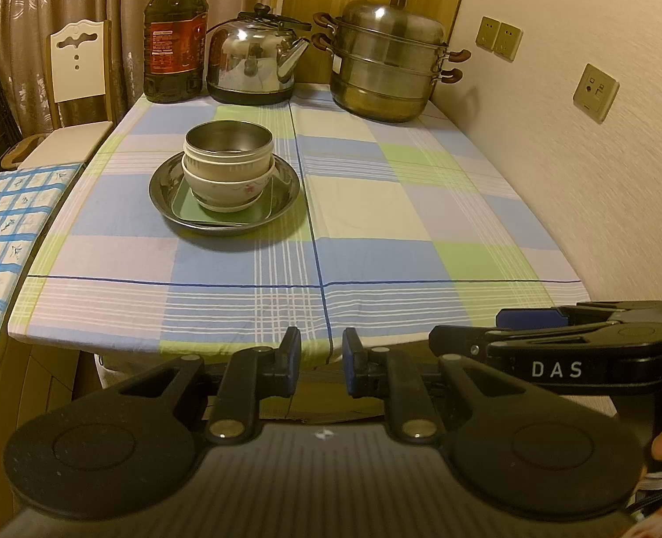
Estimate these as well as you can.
between the white flowered bowl @ column 227, row 192 and the white chair @ column 79, row 68 which is further from camera
The white chair.

between the green square plate @ column 186, row 207 and the surface at column 89, row 297 which is further from camera
The green square plate @ column 186, row 207.

between the round steel plate @ column 160, row 192 and the steel kettle @ column 253, row 62 which is further from camera
The steel kettle.

between the wall @ column 596, row 174 and the stacked steamer pot @ column 389, row 64 which is further from camera
The stacked steamer pot.

between the surface at column 443, row 253 and the oil bottle @ column 176, row 42 which is further from camera
The oil bottle @ column 176, row 42.

